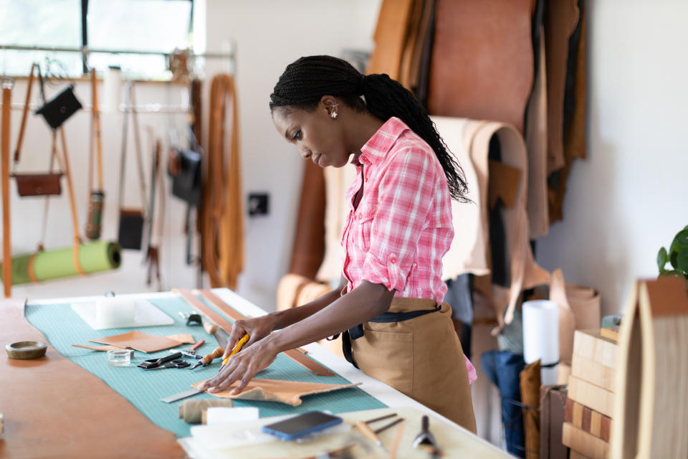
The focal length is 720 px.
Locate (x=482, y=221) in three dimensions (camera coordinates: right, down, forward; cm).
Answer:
(53, -3, 275)

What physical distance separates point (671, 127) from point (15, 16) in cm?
321

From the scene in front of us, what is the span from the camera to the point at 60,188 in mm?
3379

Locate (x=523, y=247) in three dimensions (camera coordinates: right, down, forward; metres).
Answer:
(0.71, 0.07, 2.83)

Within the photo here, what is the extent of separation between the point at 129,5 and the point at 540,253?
2.61 meters

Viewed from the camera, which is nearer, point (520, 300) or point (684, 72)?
point (684, 72)

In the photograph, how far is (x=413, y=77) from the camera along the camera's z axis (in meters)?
3.27

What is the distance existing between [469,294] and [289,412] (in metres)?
1.69

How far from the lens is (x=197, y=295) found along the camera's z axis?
2.42m

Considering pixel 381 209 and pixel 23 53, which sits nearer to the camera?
pixel 381 209

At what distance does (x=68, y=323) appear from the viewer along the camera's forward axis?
205 cm

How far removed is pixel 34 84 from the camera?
365 centimetres

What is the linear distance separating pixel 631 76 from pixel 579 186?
0.48 meters

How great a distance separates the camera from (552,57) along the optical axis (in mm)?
2826

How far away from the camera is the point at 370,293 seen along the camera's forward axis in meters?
1.49

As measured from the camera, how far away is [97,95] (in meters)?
3.79

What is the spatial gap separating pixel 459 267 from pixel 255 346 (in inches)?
55.5

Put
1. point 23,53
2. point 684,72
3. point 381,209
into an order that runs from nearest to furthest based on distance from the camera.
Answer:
1. point 381,209
2. point 684,72
3. point 23,53

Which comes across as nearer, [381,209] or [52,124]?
[381,209]

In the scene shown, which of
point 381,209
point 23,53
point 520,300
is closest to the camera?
point 381,209

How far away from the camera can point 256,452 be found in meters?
1.13

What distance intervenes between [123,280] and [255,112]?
1193 mm

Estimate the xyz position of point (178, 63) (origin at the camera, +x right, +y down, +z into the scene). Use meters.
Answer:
(-0.84, -0.85, 3.68)
